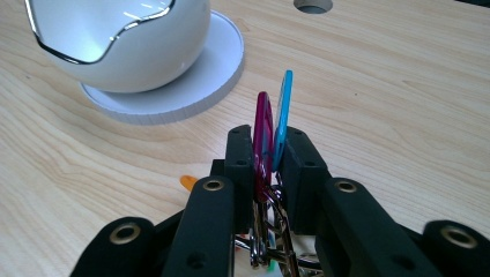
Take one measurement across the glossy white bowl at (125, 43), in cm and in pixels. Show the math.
Physical span ~ 11.4 cm
Edge pixels: (41, 46), (202, 46)
Span in the image = 202 - 41 = 161 px
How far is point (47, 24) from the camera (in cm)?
19.5
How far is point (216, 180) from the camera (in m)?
0.074
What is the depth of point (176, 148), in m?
0.210
